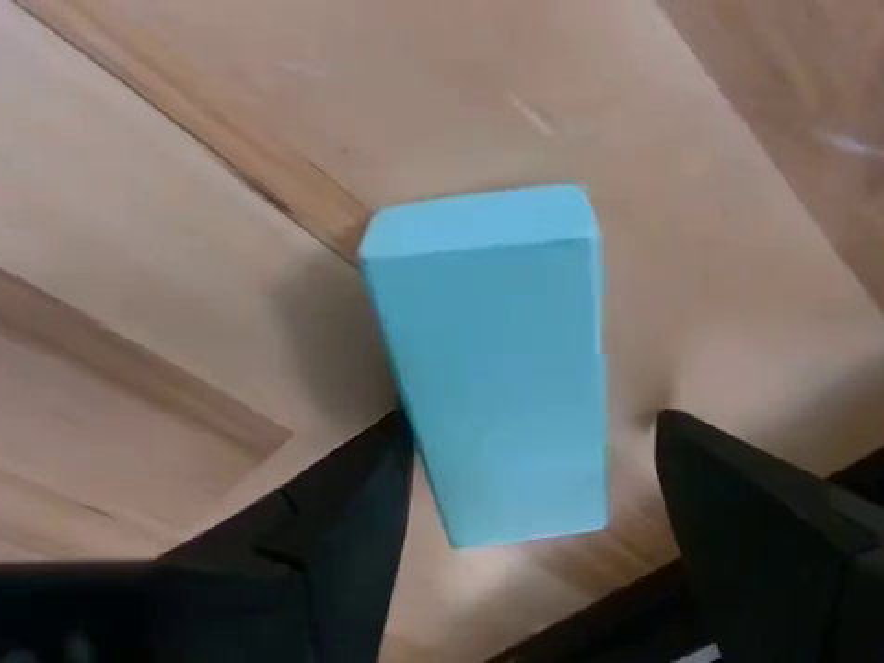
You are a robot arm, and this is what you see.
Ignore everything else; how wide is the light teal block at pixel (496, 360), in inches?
1.2
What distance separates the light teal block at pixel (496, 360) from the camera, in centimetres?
8.7
